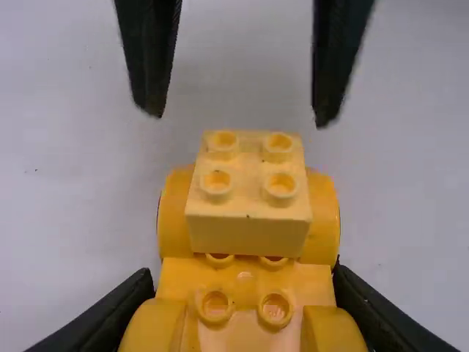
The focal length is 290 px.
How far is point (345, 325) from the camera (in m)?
0.07
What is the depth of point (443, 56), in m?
0.22
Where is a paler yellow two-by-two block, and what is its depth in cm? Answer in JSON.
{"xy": [248, 194], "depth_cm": 7.6}
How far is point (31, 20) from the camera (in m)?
0.23
